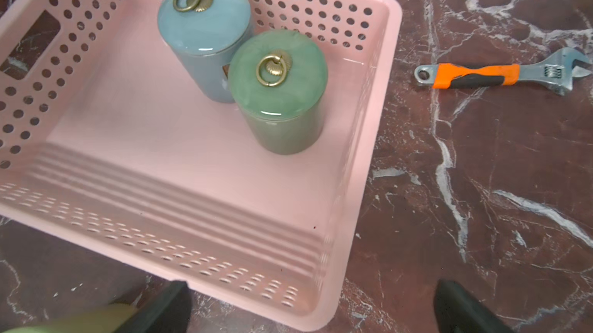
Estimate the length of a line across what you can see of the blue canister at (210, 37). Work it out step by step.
Physical size ~ 7.0 cm
Endpoints: (157, 23), (240, 45)
Size in the image = sqrt((240 - 157)**2 + (45 - 23)**2) = 86 px
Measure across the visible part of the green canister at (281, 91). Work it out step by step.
Physical size ~ 7.4 cm
Endpoints: (242, 113), (326, 67)
Size in the image = sqrt((326 - 242)**2 + (113 - 67)**2) = 96 px
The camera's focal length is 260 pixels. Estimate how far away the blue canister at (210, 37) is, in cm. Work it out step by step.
Depth = focal length * physical size / size in the image = 260 * 7.0 / 86 = 21.2 cm
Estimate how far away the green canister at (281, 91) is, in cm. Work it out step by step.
Depth = focal length * physical size / size in the image = 260 * 7.4 / 96 = 20.0 cm
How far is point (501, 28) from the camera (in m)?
0.33
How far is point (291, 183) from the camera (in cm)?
26.5
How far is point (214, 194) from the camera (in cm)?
26.2
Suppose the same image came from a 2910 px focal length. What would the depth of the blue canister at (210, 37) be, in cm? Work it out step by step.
Depth = focal length * physical size / size in the image = 2910 * 7.0 / 86 = 236.9 cm
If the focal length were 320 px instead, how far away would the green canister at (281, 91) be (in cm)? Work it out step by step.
Depth = focal length * physical size / size in the image = 320 * 7.4 / 96 = 24.7 cm
